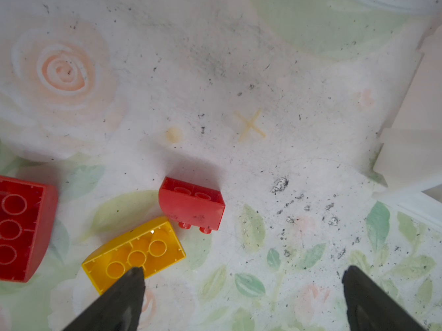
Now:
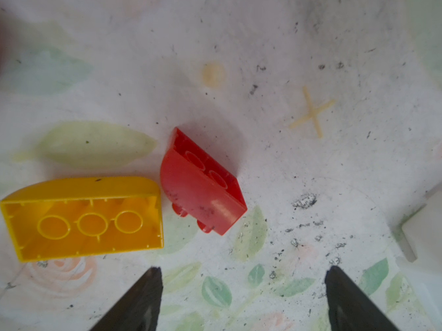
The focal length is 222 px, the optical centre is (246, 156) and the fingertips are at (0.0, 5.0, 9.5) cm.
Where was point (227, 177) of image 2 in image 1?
[211, 193]
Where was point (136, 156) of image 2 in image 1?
[149, 206]
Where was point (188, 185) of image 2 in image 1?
[180, 206]
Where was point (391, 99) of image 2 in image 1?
[301, 86]
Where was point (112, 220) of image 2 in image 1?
[148, 251]
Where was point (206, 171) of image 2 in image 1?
[193, 194]
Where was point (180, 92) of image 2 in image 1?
[159, 154]
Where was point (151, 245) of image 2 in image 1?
[178, 258]
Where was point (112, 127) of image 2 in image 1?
[128, 195]
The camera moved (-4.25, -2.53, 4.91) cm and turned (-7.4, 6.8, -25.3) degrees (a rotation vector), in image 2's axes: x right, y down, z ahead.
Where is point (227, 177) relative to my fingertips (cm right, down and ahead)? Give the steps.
Match in image 1: (211, 193)
Lens distortion: small
Corrected for the turn = (211, 193) rotated by (7.4, -6.8, 25.3) degrees = (178, 141)
Disparity in x = 178 − 227 = -49 px
Pixels from centre = 178 − 246 = -68 px
Depth = (focal length × move right − pixels from centre × move ahead) ÷ disparity = (222 × (-4.25) − (-68) × 4.91) ÷ (-49) = (-943.5 − (-333.88)) ÷ (-49) = -609.62 ÷ (-49) = 12.4 cm
Right of the camera = (x − centre x) × depth ÷ focal length = (227 − 246) × 12.4 ÷ 222 = -1.1 cm
Down from the camera = (y − centre y) × depth ÷ focal length = (177 − 156) × 12.4 ÷ 222 = 1.2 cm
Offset = (right, down, depth) − fingertips = (-1.1, 1.2, 12.4) − (0.0, 5.0, 9.5) = (-1.1, -3.8, 2.9) cm
Would the fingertips close on that exact spot? no
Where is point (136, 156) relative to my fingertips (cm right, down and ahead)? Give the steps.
Match in image 1: (149, 206)
Lens distortion: small, but non-square pixels can throw off triangulation
Depth ≈ 12.0 cm
Right of the camera = (x − centre x) × depth ÷ focal length = (136 − 246) × 12.0 ÷ 222 = -5.9 cm
Down from the camera = (y − centre y) × depth ÷ focal length = (156 − 156) × 12.0 ÷ 222 = 0.0 cm
Offset = (right, down, depth) − fingertips = (-5.9, 0.0, 12.0) − (0.0, 5.0, 9.5) = (-5.9, -5.0, 2.5) cm
Would the fingertips close on that exact spot? no
